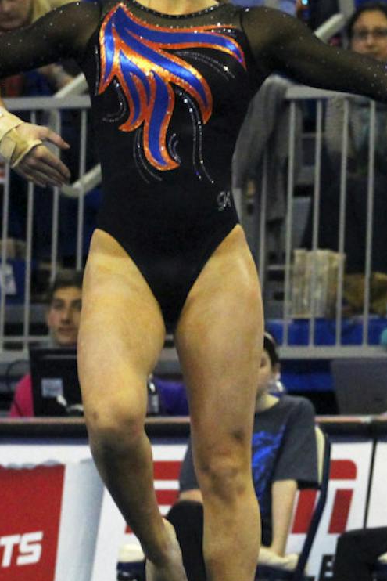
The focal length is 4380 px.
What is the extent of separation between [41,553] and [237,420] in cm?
755

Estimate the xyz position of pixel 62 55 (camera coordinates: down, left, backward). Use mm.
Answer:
(-534, 297, -9959)

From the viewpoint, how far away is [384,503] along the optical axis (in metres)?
16.7

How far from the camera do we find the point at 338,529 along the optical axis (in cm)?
1674

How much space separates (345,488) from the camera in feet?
55.2

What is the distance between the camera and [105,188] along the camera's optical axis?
9.85 metres

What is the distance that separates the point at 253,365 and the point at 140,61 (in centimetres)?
74

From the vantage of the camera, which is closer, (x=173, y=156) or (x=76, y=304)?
(x=173, y=156)

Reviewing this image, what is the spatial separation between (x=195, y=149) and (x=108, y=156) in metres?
0.23

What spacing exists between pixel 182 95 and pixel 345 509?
723cm

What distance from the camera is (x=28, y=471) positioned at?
56.2 ft

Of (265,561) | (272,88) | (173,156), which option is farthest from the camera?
(272,88)

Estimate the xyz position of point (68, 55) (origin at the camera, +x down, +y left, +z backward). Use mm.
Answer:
(-538, 288, -10068)

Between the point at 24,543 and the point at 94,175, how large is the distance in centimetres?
296

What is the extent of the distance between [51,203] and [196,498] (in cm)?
392

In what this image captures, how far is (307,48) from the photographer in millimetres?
9756

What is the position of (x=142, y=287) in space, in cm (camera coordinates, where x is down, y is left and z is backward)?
(-1, 11, -959)

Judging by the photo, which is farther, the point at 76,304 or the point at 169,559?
the point at 76,304

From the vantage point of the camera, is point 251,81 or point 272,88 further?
point 272,88

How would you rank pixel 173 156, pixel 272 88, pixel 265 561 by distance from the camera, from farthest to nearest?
pixel 272 88 → pixel 265 561 → pixel 173 156

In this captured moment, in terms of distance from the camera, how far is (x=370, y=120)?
18623 millimetres

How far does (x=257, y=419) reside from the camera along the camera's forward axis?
1631cm

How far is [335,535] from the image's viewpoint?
658 inches
